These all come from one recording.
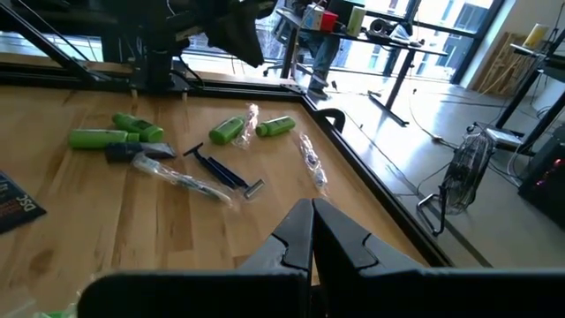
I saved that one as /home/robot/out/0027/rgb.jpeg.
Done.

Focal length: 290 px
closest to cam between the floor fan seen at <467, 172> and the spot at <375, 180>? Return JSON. {"answer": "spot at <375, 180>"}
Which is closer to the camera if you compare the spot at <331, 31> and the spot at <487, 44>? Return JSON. {"answer": "spot at <331, 31>"}
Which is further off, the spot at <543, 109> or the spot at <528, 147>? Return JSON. {"answer": "spot at <543, 109>"}
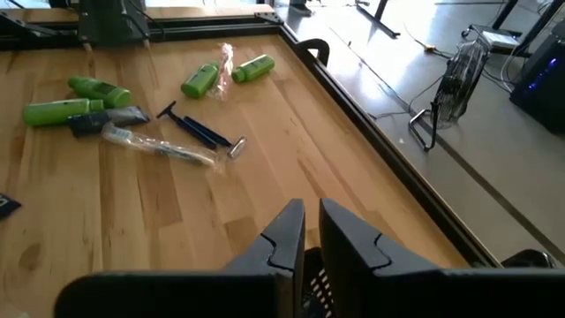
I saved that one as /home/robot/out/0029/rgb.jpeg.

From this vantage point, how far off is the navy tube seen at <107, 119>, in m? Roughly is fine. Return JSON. {"answer_m": 0.4}
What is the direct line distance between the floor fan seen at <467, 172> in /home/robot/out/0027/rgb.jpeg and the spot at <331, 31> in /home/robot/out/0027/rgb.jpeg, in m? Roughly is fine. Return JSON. {"answer_m": 1.5}
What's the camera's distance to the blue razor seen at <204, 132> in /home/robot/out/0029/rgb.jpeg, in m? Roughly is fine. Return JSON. {"answer_m": 0.4}
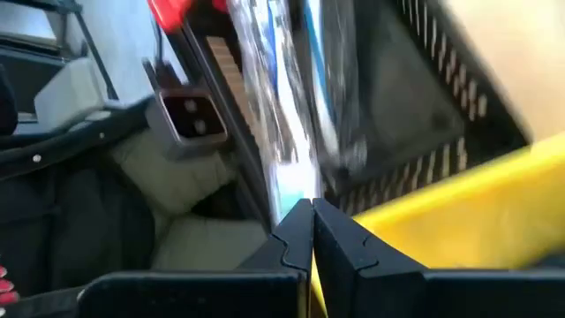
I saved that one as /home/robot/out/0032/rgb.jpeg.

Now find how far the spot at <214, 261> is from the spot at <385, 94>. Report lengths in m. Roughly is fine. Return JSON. {"answer_m": 0.5}
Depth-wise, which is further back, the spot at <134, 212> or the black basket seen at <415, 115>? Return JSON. {"answer": "spot at <134, 212>"}
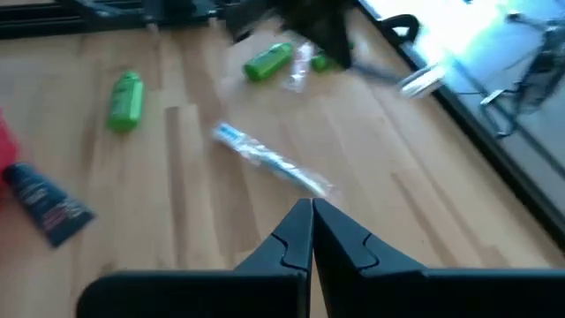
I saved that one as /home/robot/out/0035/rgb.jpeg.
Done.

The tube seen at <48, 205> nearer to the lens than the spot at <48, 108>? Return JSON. {"answer": true}
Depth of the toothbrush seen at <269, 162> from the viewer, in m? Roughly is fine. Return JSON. {"answer_m": 0.4}
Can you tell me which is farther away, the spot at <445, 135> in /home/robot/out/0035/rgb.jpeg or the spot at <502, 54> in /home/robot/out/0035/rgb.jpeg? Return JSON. {"answer": "spot at <502, 54> in /home/robot/out/0035/rgb.jpeg"}
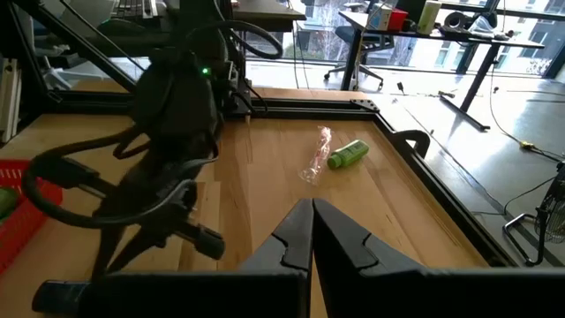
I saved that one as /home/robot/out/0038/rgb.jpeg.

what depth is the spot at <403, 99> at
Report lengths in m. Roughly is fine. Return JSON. {"answer_m": 3.3}
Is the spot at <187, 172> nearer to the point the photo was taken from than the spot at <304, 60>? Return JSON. {"answer": true}
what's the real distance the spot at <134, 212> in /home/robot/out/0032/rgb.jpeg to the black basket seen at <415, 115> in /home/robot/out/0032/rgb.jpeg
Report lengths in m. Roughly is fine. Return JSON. {"answer_m": 0.6}
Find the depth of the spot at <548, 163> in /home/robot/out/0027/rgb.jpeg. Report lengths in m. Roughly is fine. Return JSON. {"answer_m": 2.3}
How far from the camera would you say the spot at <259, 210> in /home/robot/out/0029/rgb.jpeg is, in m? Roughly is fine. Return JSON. {"answer_m": 0.4}
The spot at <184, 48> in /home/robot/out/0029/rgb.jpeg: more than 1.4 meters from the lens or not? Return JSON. {"answer": false}
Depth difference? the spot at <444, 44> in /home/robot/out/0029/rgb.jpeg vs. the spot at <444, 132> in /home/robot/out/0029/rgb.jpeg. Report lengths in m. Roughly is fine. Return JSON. {"answer_m": 1.0}
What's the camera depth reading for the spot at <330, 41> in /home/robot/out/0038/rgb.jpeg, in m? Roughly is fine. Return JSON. {"answer_m": 3.5}
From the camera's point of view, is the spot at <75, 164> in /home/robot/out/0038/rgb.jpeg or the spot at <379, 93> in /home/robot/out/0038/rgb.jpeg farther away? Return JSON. {"answer": "spot at <379, 93> in /home/robot/out/0038/rgb.jpeg"}
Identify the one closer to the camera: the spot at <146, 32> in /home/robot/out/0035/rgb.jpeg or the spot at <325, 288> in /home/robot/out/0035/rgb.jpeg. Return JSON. {"answer": "spot at <325, 288> in /home/robot/out/0035/rgb.jpeg"}
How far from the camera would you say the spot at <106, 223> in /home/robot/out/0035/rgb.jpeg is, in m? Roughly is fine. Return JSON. {"answer_m": 0.3}
